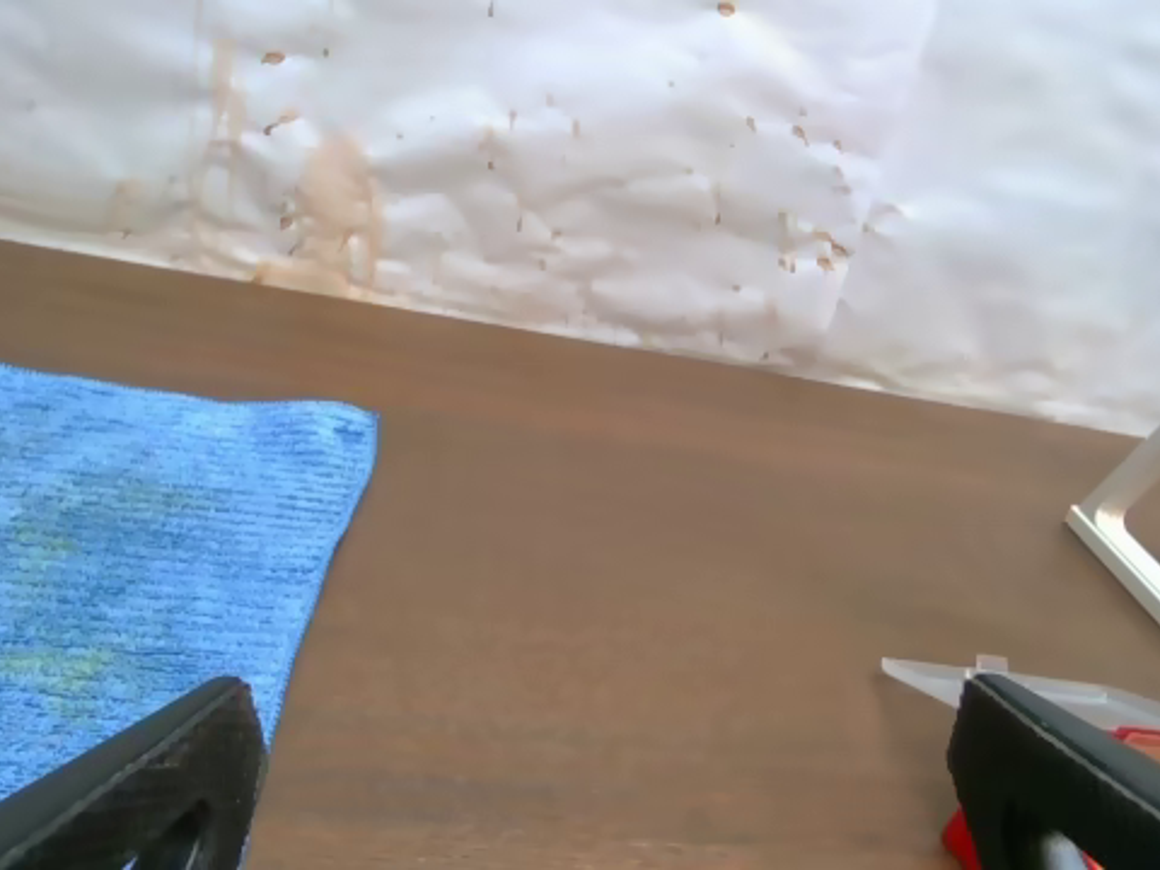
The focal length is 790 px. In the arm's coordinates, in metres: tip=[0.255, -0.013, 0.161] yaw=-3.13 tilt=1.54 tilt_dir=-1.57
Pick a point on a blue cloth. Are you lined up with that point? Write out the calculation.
Blue cloth: at (85, 528)
Spot straight below the gripper: below the picture
Offset right in the picture ~ -0.198 m
Offset up in the picture ~ 0.195 m
Picture right, in the arm's axes = (cos(yaw), sin(yaw)) = (cos(-3.13), sin(-3.13)) = (-1.000, -0.012)
Picture up, in the arm's axes = (-sin(yaw), cos(yaw)) = (0.012, -1.000)
Move = offset right * picture right + offset up * picture up = -0.198 * (-1.000, -0.012) + 0.195 * (0.012, -1.000) = (0.200, -0.193) m
Target = tip + move = (0.255, -0.013) + (0.200, -0.193) = (0.455, -0.206) m
Distance to move = sqrt(0.200**2 + (-0.193)**2) = 0.278 m
Lined up (within 0.02 m)? 0.278 >= 0.02, so no
